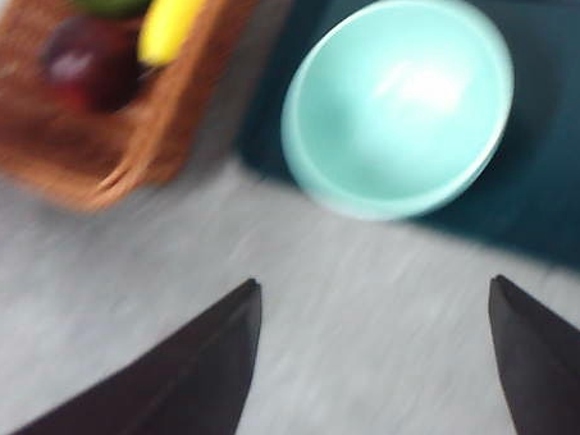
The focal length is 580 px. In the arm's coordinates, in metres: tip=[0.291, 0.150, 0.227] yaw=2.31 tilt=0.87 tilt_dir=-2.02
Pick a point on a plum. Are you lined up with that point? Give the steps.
Plum: at (87, 58)
Spot straight below the gripper: (528, 367)
Offset right in the image ≈ -0.261 m
Offset up in the image ≈ 0.196 m
Image right, in the arm's axes = (cos(yaw), sin(yaw)) = (cos(2.31), sin(2.31)) = (-0.674, 0.739)
Image up, in the arm's axes = (-sin(yaw), cos(yaw)) = (-0.739, -0.674)
Move = offset right * image right + offset up * image up = -0.261 * (-0.674, 0.739) + 0.196 * (-0.739, -0.674) = (0.031, -0.325) m
New position = tip + move = (0.291, 0.150) + (0.031, -0.325) = (0.322, -0.175) m
Distance to move = sqrt(0.031^2 + (-0.325)^2) = 0.326 m
Lined up (within 0.02 m)? 0.326 >= 0.02, so no
